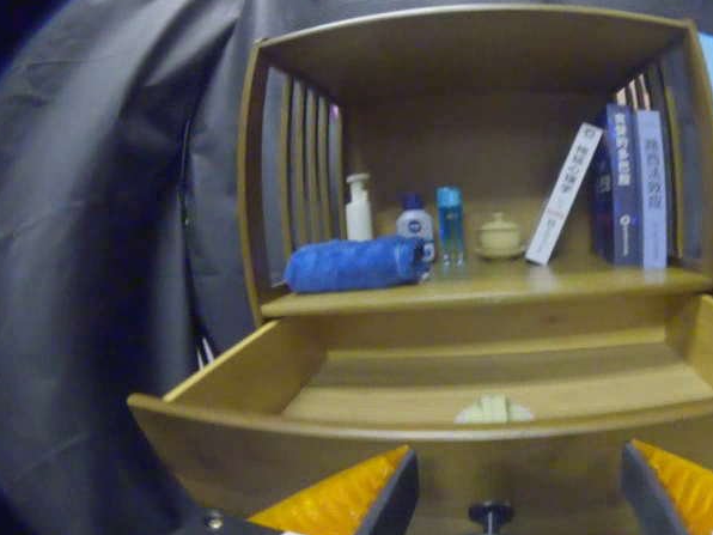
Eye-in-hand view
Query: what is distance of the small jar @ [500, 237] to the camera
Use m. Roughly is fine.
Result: 0.59 meters.
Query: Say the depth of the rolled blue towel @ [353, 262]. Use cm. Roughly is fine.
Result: 47 centimeters.
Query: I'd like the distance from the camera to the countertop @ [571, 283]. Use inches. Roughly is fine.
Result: 15 inches.
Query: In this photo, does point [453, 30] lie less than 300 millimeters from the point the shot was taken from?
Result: No.
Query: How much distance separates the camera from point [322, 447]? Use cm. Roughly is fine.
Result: 18 centimeters.
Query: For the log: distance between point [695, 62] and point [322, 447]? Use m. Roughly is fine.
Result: 0.56 meters.
